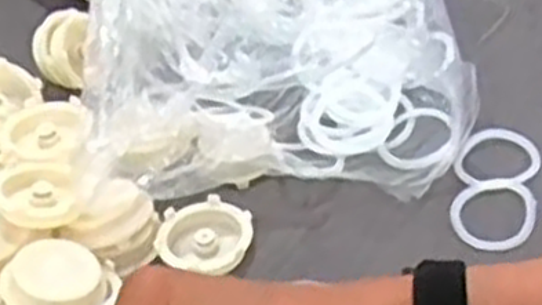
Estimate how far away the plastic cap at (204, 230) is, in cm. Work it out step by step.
Endpoints: (155, 237), (253, 237)
Actual size ≈ 6.2 cm
Apparent size = 253 − 155 = 98 px
Focal length ≈ 980 px
Distance from the camera = focal length × actual size / apparent size = 980 × 6.2 / 98 = 62.0 cm
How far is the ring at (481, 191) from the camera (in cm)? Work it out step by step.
Endpoints: (449, 214), (537, 214)
Actual size ≈ 5.8 cm
Apparent size = 537 − 449 = 88 px
Distance from the camera = focal length × actual size / apparent size = 980 × 5.8 / 88 = 64.6 cm
